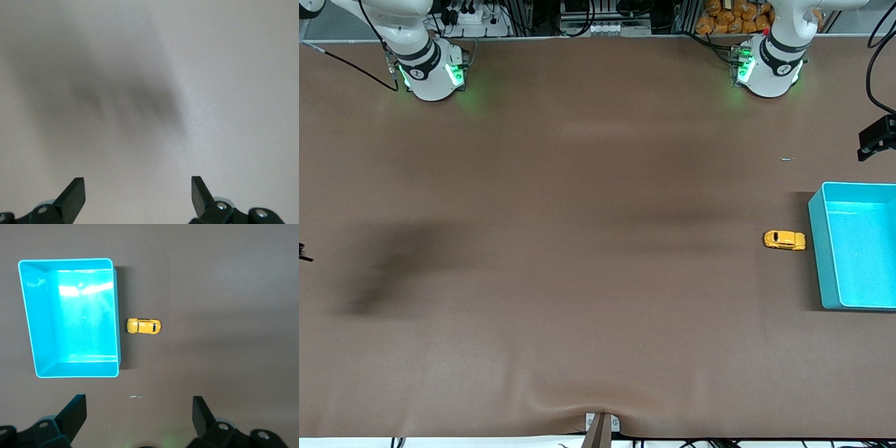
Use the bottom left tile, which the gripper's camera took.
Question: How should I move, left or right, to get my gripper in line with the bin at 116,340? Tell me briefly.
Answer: To bring the tool in line with the bin at 116,340, nudge it left.

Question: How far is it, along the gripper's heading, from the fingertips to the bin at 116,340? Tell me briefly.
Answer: The approach-axis offset between the TCP and the bin at 116,340 is 35.7 centimetres.

